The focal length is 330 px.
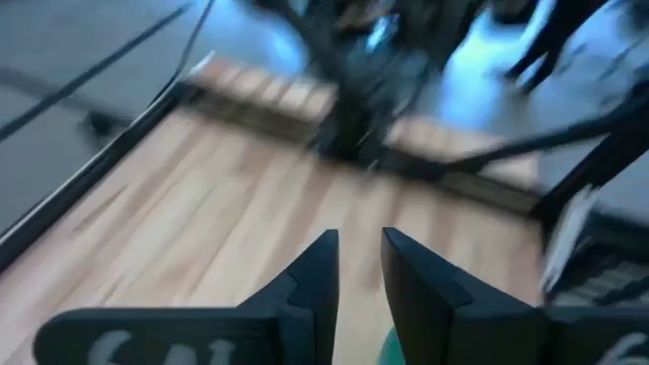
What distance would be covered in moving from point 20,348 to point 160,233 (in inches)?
7.79

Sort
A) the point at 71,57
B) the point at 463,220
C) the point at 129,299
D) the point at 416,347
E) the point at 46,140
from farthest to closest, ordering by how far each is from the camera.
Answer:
the point at 71,57
the point at 46,140
the point at 463,220
the point at 129,299
the point at 416,347

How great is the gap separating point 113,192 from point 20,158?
1.60 metres

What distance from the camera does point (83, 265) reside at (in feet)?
1.50

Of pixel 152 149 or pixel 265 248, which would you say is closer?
pixel 265 248

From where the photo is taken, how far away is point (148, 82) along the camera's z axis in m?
2.08

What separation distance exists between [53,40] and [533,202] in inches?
118.19

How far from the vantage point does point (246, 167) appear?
23.40 inches

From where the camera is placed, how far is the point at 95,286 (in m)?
0.44

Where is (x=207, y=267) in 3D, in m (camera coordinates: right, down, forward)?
(-0.174, 0.117, 0.473)

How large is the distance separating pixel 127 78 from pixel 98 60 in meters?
0.29

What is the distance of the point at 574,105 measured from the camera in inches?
85.85

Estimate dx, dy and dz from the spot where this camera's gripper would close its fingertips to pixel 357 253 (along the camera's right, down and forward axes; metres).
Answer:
(0.036, 0.086, 0.400)

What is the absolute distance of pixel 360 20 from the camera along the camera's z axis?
0.31 meters

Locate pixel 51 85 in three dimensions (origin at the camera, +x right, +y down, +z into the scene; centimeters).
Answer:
(-167.8, -60.9, 197.1)

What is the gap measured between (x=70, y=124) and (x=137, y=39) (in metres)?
0.93

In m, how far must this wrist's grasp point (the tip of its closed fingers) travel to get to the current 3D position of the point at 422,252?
0.03

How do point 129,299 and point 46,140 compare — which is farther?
point 46,140

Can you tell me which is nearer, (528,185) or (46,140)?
(528,185)

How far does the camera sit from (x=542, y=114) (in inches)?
83.00

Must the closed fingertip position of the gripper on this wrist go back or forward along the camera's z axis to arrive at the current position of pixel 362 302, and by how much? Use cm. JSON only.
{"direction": "forward", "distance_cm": 35.3}

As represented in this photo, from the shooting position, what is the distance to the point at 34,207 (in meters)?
0.50

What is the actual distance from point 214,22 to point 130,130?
2.32 m

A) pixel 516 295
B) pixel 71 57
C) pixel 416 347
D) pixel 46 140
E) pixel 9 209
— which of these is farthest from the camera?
pixel 71 57

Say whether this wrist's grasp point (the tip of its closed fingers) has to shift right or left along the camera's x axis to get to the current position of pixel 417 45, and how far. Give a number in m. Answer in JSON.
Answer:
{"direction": "right", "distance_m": 0.068}

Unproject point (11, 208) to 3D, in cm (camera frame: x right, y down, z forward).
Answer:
(-140.4, 9.9, 144.4)

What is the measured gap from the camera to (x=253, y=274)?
474 mm
